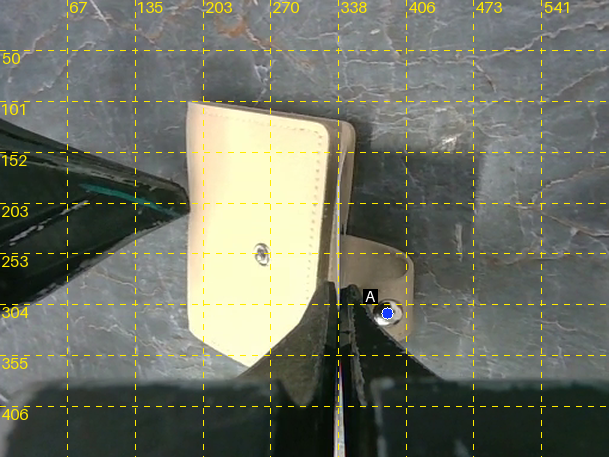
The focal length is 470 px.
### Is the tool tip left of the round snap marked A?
yep

